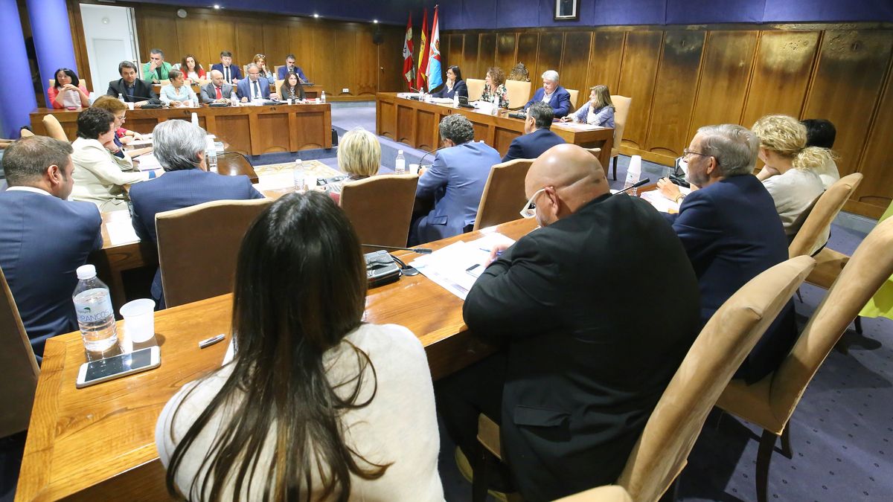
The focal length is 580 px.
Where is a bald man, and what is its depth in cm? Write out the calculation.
Location: (573, 332)
Endpoints: (533, 498), (597, 161)
Apparent size = √((597 − 533)² + (498 − 161)²) = 343 px
Physical size ≈ 80.1 cm
Depth = focal length × physical size ÷ apparent size = 580 × 80.1 ÷ 343 = 135.4 cm
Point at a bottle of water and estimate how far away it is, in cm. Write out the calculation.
Location: (94, 311)
Endpoints: (85, 265), (103, 351)
Apparent size = √((103 − 85)² + (351 − 265)²) = 88 px
Physical size ≈ 20.1 cm
Depth = focal length × physical size ÷ apparent size = 580 × 20.1 ÷ 88 = 132.5 cm
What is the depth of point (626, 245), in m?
1.321
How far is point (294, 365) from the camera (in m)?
0.909
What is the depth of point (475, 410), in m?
1.667
